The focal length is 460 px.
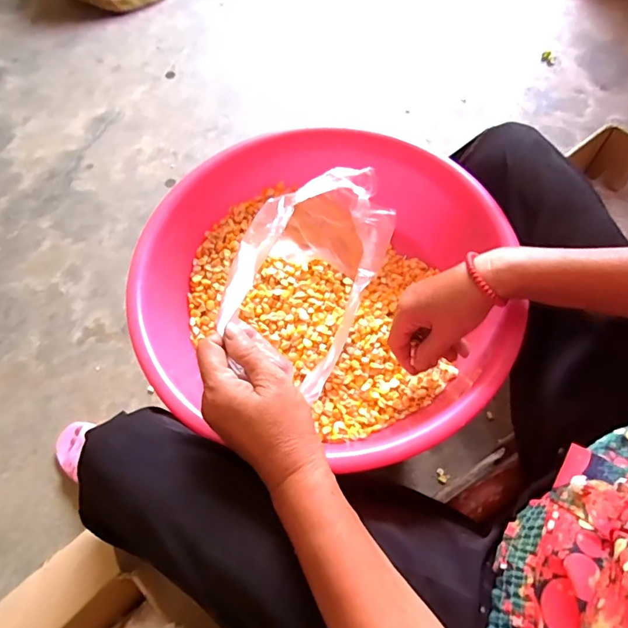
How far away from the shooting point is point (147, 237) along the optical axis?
45.3 centimetres

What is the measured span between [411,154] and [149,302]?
31.3 cm

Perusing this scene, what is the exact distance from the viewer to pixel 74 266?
3.053 feet

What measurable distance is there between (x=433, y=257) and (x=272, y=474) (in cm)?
33.9

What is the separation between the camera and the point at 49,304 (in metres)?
0.896

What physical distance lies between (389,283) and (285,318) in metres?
0.145

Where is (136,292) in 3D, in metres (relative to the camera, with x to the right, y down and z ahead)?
(-0.164, -0.020, 0.424)

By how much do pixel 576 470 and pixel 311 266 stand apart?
32.1 cm

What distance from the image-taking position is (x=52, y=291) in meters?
0.907

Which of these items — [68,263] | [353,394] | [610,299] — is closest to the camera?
[610,299]

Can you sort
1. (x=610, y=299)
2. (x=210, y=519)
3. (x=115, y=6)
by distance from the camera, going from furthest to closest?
(x=115, y=6)
(x=610, y=299)
(x=210, y=519)

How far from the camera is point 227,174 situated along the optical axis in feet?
1.714

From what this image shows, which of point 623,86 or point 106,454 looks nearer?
point 106,454

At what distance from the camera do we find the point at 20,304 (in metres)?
0.895

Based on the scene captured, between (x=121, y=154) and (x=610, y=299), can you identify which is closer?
(x=610, y=299)

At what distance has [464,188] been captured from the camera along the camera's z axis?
474 mm

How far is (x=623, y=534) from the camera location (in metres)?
0.212

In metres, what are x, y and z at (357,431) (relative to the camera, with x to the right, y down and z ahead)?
(0.044, 0.118, 0.460)

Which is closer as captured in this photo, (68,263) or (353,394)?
(353,394)

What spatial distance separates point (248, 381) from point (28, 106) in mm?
1218

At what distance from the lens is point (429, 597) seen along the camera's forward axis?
0.997ft

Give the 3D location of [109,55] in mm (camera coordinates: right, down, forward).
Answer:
(-554, -700, 1242)

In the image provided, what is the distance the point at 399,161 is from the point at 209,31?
111.6 centimetres
